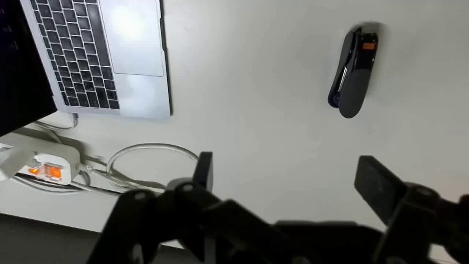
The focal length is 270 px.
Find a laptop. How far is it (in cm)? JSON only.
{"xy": [98, 37], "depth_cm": 43.0}
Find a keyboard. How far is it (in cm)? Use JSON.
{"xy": [67, 17], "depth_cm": 41.6}
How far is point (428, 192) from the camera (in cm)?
11.5
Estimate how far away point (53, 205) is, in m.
0.675
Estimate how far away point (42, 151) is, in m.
0.521
